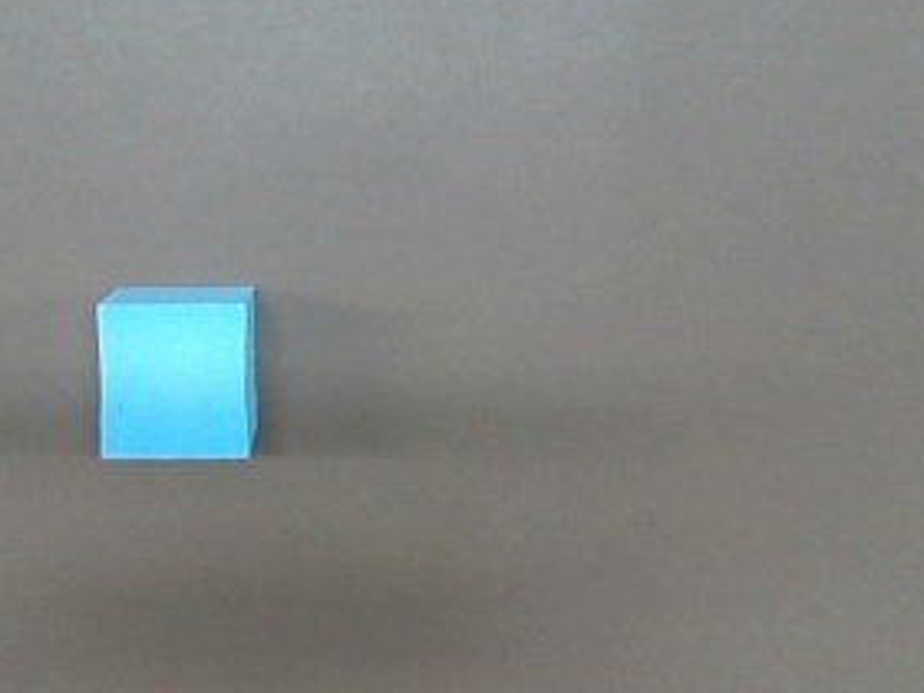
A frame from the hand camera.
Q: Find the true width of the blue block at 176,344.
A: Roughly 6.0 cm.
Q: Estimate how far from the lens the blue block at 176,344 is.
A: 49.0 cm.
